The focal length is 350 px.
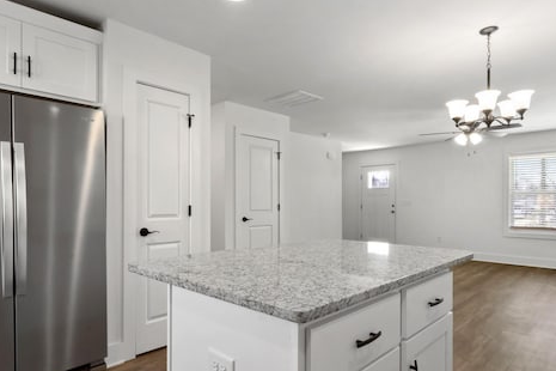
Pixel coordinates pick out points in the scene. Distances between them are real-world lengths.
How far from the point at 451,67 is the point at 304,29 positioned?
1.60 meters

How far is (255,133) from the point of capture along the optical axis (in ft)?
16.4

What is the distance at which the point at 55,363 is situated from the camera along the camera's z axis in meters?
2.15

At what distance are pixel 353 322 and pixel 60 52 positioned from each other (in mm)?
2501

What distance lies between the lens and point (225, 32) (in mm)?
2790

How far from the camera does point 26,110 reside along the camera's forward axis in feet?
6.87

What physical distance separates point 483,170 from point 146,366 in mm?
6725

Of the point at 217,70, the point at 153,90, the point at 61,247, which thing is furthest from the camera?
the point at 217,70

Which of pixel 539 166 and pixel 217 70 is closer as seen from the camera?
pixel 217 70

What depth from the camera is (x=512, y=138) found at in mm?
6477

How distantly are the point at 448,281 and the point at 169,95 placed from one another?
7.98 ft

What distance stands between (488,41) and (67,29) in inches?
122

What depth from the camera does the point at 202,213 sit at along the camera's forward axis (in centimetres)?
309

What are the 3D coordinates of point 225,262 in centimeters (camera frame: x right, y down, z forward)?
(-22, 32, 144)

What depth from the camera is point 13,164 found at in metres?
2.03

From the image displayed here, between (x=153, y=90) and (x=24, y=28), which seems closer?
(x=24, y=28)

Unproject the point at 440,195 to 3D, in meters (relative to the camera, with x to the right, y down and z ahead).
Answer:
(3.41, 0.22, 7.35)

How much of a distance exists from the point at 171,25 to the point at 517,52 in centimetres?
284

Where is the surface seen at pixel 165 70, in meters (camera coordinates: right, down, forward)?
(-0.91, -0.93, 2.91)

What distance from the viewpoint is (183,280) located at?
113 centimetres

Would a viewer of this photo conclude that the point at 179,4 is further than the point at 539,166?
No

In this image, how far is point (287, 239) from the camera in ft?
18.4

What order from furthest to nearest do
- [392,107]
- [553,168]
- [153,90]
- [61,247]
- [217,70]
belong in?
1. [553,168]
2. [392,107]
3. [217,70]
4. [153,90]
5. [61,247]
